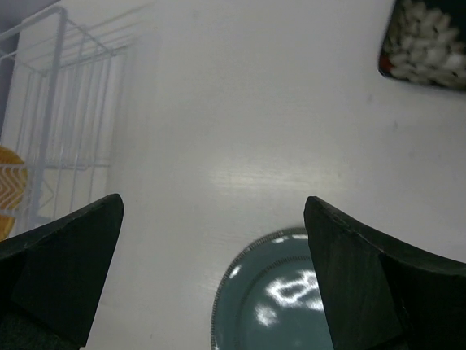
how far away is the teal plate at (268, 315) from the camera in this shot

The camera is separated from the teal plate at (268, 315) by 32.5 cm.

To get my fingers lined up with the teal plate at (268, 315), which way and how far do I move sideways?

The TCP must translate sideways to align with the teal plate at (268, 315), by 5.2 cm to the right.

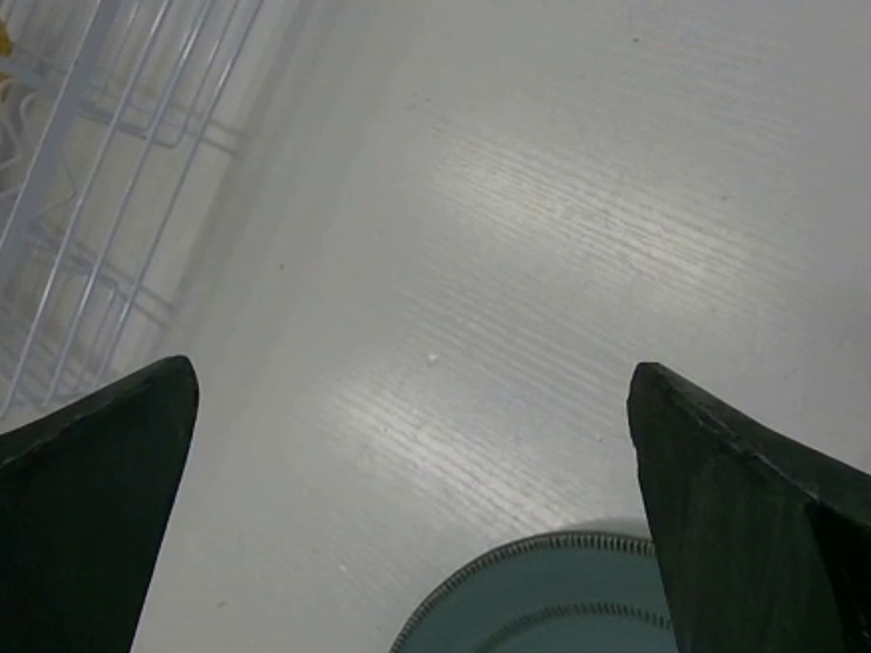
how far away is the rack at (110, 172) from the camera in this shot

The camera is separated from the rack at (110, 172) by 51.7 cm.

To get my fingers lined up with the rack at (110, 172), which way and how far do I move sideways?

The TCP must translate sideways to align with the rack at (110, 172), by 21.5 cm to the left.

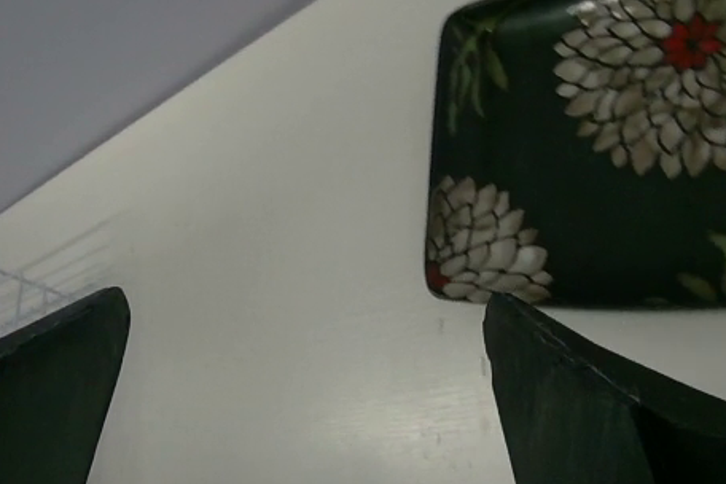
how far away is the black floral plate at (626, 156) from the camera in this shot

The camera is separated from the black floral plate at (626, 156) by 32.9 cm.

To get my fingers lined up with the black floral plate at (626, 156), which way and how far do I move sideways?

The TCP must translate sideways to align with the black floral plate at (626, 156), by 16.3 cm to the right.

